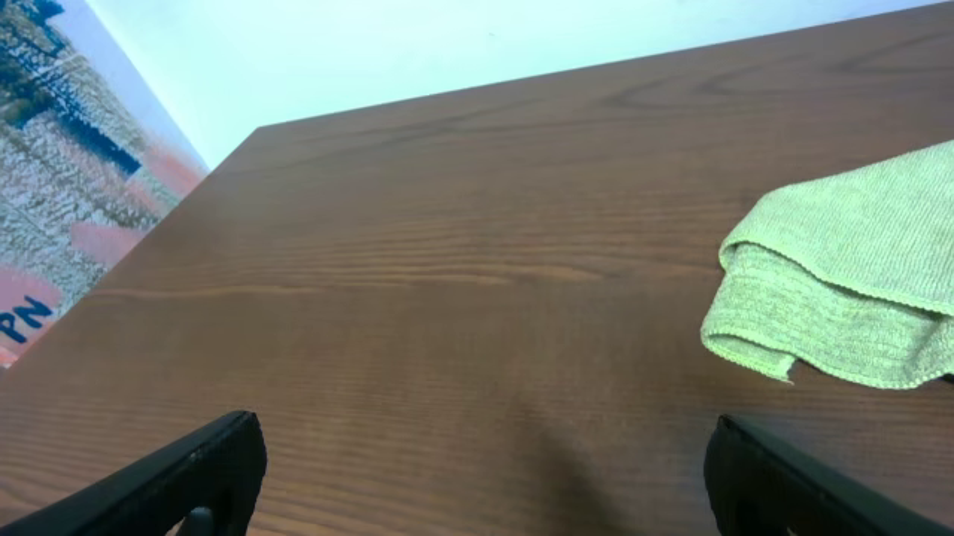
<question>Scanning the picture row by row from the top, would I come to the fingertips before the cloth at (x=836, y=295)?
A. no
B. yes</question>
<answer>A.</answer>
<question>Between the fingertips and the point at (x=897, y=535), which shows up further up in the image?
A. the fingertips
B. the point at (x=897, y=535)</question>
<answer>A.</answer>
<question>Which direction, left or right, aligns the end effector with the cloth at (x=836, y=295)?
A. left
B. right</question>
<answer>B.</answer>
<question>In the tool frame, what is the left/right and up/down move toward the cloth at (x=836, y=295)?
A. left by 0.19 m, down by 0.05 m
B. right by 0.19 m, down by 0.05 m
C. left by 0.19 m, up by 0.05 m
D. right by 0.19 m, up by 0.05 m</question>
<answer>B.</answer>
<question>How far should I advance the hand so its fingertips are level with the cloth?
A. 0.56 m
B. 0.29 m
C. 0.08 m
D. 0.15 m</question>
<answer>D.</answer>
